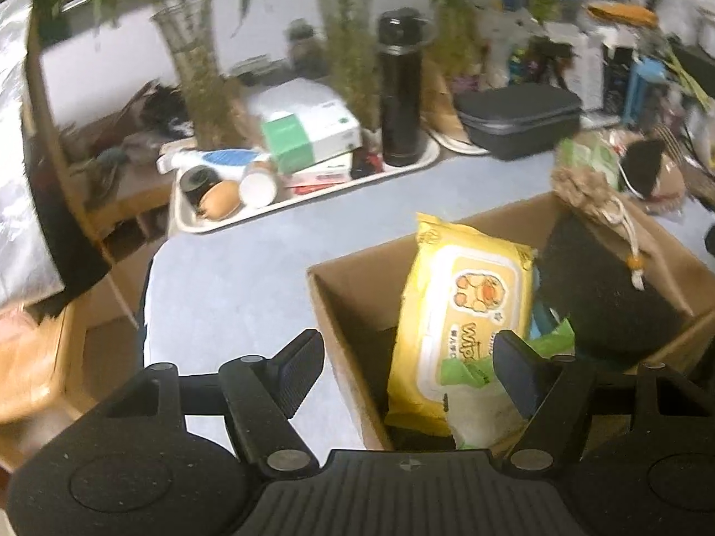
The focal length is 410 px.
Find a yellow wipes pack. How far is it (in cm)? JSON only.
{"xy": [469, 285], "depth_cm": 24.9}
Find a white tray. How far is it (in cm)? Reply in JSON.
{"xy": [186, 221], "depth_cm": 54.4}
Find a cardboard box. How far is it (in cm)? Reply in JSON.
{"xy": [355, 290], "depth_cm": 29.1}
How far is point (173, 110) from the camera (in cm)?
79.7
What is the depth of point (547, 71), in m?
0.76
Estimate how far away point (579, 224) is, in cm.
27.5
